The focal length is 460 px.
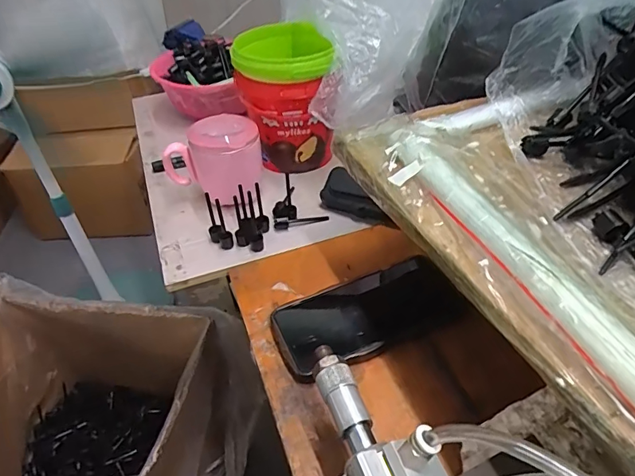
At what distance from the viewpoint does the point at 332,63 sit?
0.503m

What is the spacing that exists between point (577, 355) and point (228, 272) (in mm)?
340

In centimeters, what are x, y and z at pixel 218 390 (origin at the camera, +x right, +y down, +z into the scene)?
(-16.7, 25.8, 77.1)

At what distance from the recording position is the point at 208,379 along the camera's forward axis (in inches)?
29.89

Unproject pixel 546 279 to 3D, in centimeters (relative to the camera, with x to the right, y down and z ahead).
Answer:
(11.7, 2.1, 23.4)

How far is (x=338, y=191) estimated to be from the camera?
53.8 centimetres

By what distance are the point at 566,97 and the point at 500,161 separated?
0.097 metres

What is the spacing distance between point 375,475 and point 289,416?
0.136m

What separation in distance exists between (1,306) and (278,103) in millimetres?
677

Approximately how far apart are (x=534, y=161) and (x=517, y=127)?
41 mm

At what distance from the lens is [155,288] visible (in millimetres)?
1433

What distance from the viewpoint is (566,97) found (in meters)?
0.379

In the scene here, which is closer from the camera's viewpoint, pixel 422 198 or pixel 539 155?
pixel 422 198

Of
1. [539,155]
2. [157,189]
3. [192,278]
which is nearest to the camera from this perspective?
[539,155]

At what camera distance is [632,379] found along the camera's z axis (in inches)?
7.55

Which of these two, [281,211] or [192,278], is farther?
[281,211]

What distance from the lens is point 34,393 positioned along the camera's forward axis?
3.186 feet

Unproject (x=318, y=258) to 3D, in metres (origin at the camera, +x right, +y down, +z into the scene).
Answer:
(0.001, 0.021, 0.478)

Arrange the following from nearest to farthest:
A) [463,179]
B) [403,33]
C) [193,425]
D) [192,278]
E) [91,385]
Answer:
[463,179], [192,278], [403,33], [193,425], [91,385]

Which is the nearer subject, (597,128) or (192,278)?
(597,128)

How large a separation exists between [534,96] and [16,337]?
971 millimetres

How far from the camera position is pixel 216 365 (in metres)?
0.758

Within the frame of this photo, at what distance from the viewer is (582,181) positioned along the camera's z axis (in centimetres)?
31.7
